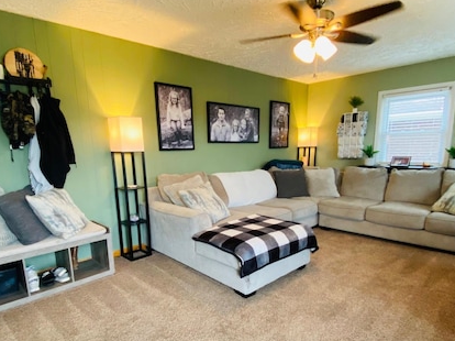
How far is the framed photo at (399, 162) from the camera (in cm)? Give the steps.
Edge pixels: (390, 161), (410, 162)
Real size ≈ 32.8 cm
Apparent size = √((410 - 390)² + (162 - 161)²) = 20 px
Focal length ≈ 290 px
Distance = focal length × real size / apparent size = 290 × 32.8 / 20 = 475.6 cm
